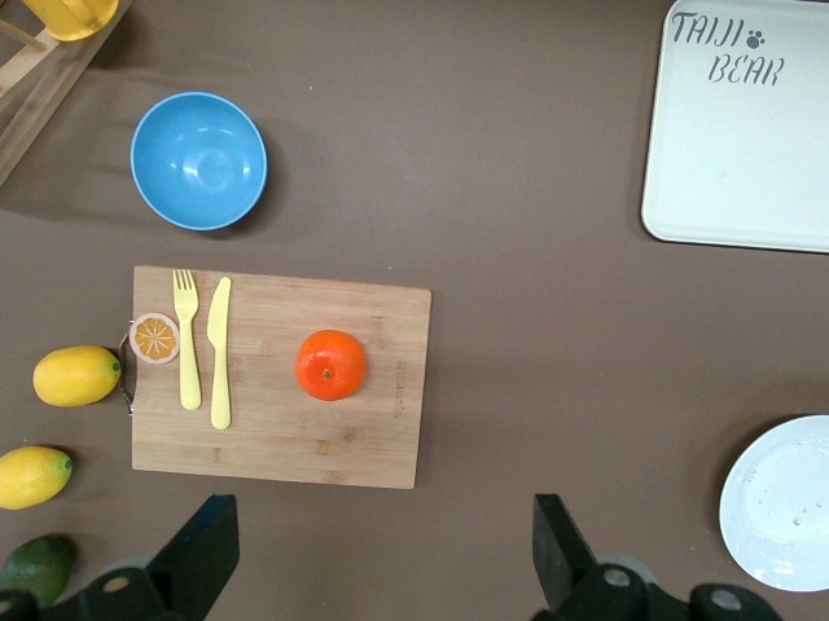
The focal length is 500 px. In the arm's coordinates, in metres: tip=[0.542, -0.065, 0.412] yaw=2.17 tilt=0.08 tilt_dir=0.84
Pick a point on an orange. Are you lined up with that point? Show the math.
Orange: at (329, 369)
Spot straight below the gripper: (402, 313)
Error right in the picture ~ -0.075 m
Error up in the picture ~ -0.047 m
Picture right, in the arm's axes = (cos(yaw), sin(yaw)) = (cos(2.17), sin(2.17)) = (-0.564, 0.826)
Picture up, in the arm's axes = (-sin(yaw), cos(yaw)) = (-0.826, -0.564)
Move = error right * picture right + error up * picture up = -0.075 * (-0.564, 0.826) + (-0.047) * (-0.826, -0.564) = (0.081, -0.035) m
Goal = tip + move = (0.542, -0.065) + (0.081, -0.035) = (0.623, -0.100) m
Length of the move = sqrt(0.081**2 + (-0.035)**2) = 0.088 m
Lined up (within 0.02 m)? 0.088 >= 0.02, so no
